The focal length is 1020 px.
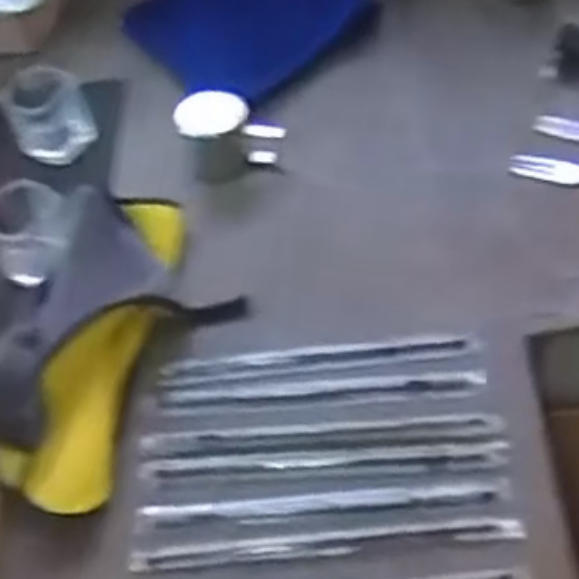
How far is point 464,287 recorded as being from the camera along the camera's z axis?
700 mm

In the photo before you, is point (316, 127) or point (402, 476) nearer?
point (402, 476)

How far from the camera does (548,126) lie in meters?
0.764

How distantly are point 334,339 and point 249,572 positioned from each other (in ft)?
0.512

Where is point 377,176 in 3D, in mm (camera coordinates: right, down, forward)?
(67, -86, 764)

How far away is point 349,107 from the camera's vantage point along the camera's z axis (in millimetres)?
796

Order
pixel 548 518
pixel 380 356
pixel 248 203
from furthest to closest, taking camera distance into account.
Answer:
pixel 248 203 > pixel 380 356 > pixel 548 518

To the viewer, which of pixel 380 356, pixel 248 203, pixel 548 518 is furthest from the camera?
pixel 248 203

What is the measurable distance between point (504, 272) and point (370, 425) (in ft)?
0.486

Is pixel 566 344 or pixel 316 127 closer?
pixel 566 344

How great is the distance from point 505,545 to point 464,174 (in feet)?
0.946

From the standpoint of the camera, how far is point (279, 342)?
0.674 meters

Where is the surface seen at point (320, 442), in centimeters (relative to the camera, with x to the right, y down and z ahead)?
(1.9, 9.0, 63.1)

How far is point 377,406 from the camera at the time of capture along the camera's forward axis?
642 millimetres

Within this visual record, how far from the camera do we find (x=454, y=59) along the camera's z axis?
0.820 m

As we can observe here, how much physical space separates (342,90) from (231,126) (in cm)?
11.4

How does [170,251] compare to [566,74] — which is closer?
[170,251]

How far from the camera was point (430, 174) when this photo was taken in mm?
762

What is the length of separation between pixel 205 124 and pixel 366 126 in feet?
0.430

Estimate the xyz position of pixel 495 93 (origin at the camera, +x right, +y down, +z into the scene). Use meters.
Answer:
(0.166, -0.157, 0.799)

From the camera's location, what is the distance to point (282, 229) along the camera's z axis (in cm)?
73.0

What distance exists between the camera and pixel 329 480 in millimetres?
618

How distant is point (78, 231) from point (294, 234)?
0.152 metres
